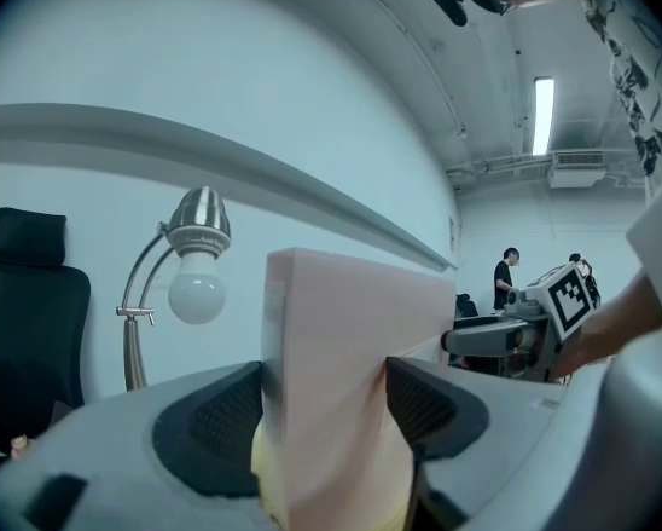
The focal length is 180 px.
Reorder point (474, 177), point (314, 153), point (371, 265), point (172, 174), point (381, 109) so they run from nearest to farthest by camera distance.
point (371, 265), point (172, 174), point (314, 153), point (381, 109), point (474, 177)

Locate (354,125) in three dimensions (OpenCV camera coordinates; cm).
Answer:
(15.1, -85.6, 96.4)

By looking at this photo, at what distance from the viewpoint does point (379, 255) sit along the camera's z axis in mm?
1360

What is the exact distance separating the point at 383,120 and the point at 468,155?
1.891 meters

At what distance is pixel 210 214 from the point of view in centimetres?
13.5

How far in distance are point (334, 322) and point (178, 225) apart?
0.140m

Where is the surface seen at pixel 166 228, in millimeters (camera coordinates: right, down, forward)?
(-159, -38, 137)

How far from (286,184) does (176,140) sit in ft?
1.590

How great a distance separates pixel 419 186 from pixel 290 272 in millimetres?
1989

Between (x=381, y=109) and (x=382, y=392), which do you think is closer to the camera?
(x=382, y=392)

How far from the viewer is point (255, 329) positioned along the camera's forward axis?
707 millimetres

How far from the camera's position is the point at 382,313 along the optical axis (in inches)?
3.70

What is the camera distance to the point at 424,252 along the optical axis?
1.967m

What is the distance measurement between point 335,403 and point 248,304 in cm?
71.1

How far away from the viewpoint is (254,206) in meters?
0.712

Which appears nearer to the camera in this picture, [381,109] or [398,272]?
[398,272]

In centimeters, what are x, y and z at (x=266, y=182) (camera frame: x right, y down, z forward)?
(-28.2, -37.3, 74.4)

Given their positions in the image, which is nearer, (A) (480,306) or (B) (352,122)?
(B) (352,122)

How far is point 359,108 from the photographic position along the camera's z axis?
101.4 cm

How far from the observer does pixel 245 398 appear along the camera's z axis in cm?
6.2

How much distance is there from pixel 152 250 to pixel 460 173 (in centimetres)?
381.7

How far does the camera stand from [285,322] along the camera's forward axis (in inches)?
2.62

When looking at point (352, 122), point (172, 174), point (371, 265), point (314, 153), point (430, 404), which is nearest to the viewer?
point (430, 404)
